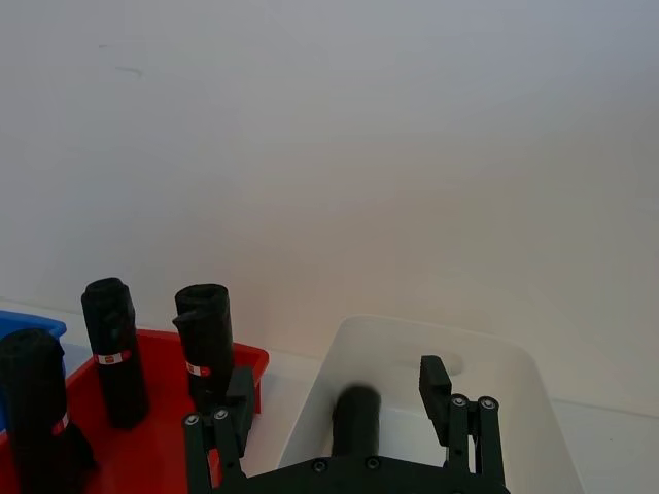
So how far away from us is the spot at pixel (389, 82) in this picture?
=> about 406 millimeters
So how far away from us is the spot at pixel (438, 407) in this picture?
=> about 139 millimeters
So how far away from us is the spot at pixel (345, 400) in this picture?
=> about 425 millimeters
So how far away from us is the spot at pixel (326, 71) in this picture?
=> about 414 millimeters
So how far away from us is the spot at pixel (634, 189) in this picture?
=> about 396 millimeters
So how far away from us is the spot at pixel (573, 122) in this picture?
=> about 386 millimeters
